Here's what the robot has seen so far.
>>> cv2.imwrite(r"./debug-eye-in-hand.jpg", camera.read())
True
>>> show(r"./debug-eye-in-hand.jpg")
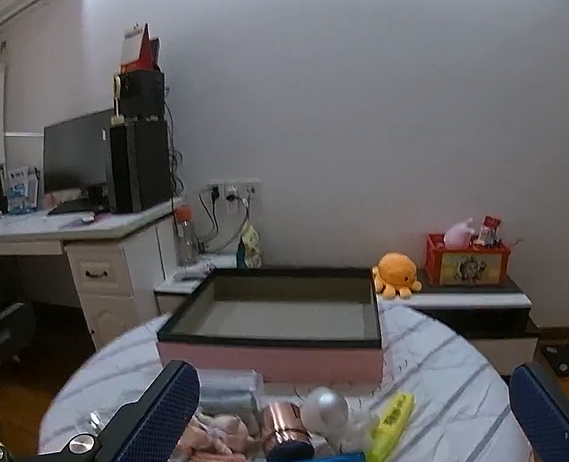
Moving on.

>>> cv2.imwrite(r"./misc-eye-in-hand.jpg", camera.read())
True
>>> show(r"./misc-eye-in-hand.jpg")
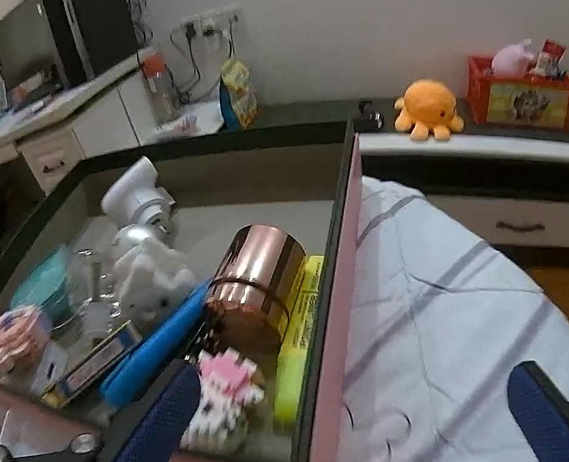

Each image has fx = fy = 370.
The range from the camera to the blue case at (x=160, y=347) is 19cm.
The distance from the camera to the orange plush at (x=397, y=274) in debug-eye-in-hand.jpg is 130cm.
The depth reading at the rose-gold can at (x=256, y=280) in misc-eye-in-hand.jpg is 18cm.
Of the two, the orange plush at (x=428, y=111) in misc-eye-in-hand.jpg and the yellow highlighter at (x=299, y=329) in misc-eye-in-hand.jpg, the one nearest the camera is the yellow highlighter.
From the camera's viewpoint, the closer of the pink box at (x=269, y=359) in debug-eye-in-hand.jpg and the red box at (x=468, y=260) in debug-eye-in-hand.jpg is the pink box.
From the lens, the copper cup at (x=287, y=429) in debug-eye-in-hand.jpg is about 29cm away.
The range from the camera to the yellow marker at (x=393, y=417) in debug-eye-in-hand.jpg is 32cm.
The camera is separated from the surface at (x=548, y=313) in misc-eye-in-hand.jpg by 17cm.
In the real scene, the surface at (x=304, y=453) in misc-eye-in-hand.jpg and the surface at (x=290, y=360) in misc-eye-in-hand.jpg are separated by 7cm, point to point.
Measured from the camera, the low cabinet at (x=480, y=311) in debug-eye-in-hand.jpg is 119cm away.
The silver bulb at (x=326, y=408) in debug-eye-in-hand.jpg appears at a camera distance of 29cm.
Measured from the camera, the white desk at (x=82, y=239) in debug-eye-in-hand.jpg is 126cm away.
